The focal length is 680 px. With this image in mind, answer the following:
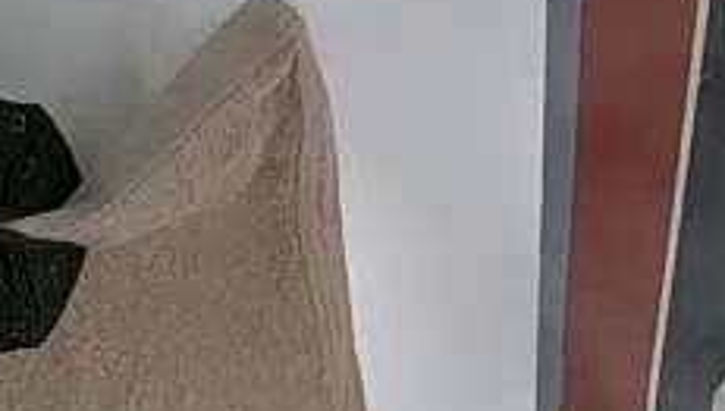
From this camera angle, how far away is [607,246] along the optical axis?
8.360 ft

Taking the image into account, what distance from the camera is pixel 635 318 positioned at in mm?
2927

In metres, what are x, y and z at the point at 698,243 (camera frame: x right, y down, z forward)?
(1.563, 0.179, 3.278)

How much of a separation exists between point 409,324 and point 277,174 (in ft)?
0.48

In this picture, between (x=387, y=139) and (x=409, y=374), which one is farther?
(x=409, y=374)

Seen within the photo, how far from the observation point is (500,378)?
0.47 m

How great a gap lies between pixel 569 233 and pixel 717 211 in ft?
4.77

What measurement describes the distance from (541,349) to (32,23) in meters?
2.35

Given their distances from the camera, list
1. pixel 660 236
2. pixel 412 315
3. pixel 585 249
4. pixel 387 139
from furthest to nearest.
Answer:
1. pixel 660 236
2. pixel 585 249
3. pixel 412 315
4. pixel 387 139

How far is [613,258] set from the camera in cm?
262.0

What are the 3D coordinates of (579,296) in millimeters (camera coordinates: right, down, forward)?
(769, 328, 2478)

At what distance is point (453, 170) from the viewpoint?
374 mm

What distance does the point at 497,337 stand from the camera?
0.45 metres

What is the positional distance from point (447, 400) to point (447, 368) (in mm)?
24

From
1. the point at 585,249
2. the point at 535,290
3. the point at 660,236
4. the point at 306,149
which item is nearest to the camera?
the point at 306,149

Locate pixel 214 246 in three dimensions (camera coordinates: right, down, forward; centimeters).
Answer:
(-5.7, 1.6, 25.8)

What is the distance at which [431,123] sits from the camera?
0.35 metres

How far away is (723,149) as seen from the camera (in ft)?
10.53

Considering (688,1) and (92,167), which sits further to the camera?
(688,1)

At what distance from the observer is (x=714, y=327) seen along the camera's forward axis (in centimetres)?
378.9

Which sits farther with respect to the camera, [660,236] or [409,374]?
[660,236]

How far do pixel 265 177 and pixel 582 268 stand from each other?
7.669 feet

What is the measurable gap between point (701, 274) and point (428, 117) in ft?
11.43
